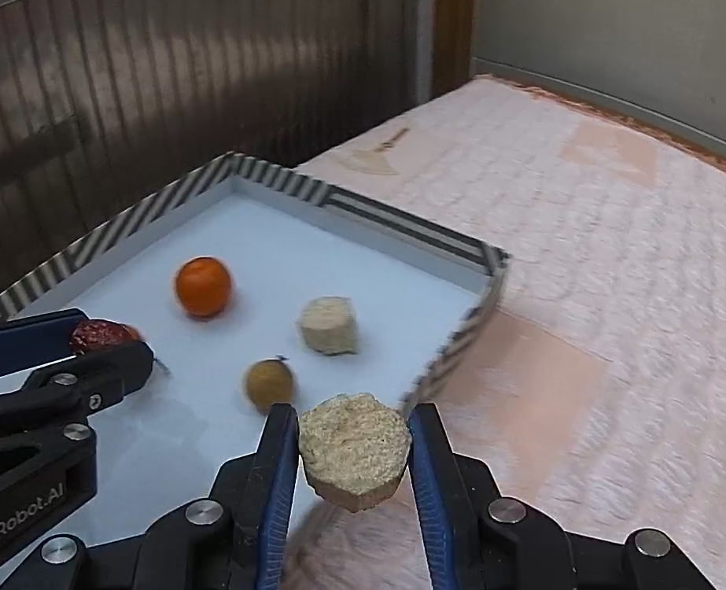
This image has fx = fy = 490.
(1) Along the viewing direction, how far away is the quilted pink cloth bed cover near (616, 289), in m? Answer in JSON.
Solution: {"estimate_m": 0.292}
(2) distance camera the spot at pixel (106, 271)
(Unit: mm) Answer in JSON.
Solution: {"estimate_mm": 289}
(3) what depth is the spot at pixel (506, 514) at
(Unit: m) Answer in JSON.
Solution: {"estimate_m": 0.075}
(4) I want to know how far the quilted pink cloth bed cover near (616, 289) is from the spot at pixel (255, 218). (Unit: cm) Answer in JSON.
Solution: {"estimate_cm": 25.5}
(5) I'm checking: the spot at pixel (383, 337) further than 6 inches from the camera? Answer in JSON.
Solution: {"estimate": true}
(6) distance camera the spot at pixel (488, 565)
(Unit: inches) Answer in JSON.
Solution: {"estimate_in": 2.7}
